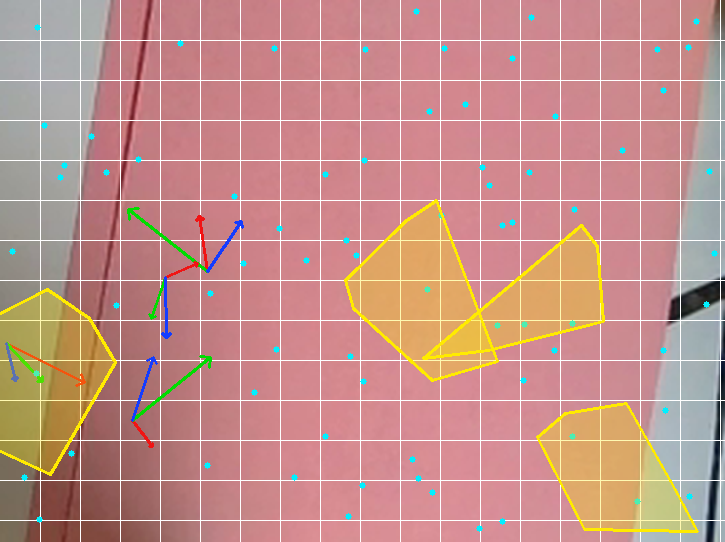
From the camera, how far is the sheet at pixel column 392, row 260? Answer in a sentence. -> The depth is 11.1 cm.
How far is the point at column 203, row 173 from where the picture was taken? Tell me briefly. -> About 8.8 cm.
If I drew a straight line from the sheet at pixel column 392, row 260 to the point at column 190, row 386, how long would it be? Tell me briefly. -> Best guess: 3.0 cm.
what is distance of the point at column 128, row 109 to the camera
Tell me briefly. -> 8.1 cm or so.
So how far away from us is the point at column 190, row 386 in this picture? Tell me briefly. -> Roughly 8.9 cm.
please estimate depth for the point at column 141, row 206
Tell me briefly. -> Estimated at 8.3 cm.
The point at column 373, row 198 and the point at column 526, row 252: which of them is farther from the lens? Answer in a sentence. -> That would be the point at column 526, row 252.
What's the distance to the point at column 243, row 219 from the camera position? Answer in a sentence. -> It's roughly 9.2 cm from the lens.
